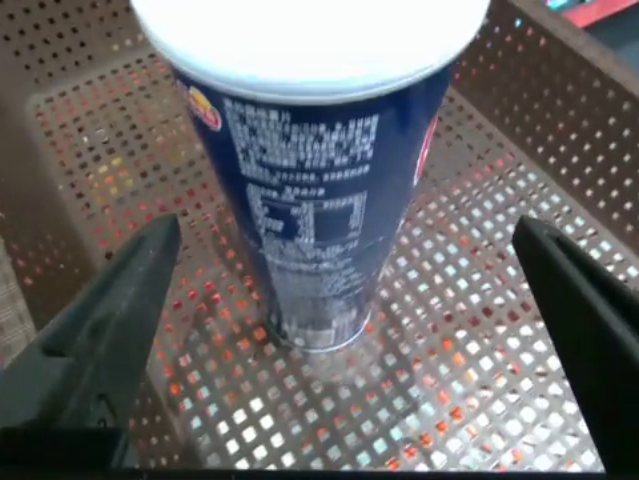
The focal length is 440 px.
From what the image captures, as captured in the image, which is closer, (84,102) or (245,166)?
(245,166)

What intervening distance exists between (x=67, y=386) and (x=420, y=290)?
9.34 inches

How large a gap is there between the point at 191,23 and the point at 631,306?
0.098 m

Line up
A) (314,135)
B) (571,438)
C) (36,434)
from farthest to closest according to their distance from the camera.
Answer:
(571,438) > (314,135) > (36,434)

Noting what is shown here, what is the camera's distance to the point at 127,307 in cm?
8.7

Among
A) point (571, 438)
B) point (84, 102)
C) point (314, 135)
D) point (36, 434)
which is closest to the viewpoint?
point (36, 434)

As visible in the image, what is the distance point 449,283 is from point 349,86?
0.749 feet

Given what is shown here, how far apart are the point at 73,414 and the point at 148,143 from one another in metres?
0.289

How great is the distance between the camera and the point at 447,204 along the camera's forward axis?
30.5 cm

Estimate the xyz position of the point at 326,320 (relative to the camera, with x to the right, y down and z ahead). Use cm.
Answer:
(0.3, 3.7, 19.9)

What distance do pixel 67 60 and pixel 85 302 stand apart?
329mm

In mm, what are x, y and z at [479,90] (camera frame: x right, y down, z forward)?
(121, -113, 327)

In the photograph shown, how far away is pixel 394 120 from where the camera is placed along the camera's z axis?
0.276 ft

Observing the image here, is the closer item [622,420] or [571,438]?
[622,420]

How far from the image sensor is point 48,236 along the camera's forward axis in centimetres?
25.5

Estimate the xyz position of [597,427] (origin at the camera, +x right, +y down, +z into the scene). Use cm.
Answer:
(5.5, 3.7, 8.6)

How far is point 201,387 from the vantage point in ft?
0.826

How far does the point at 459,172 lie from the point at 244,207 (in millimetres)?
234

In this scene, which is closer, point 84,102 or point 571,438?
point 571,438

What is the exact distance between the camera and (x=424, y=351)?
0.856ft

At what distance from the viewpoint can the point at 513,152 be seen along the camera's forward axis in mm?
323

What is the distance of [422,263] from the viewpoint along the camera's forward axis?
28.6 cm

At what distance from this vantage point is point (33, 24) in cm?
31.5
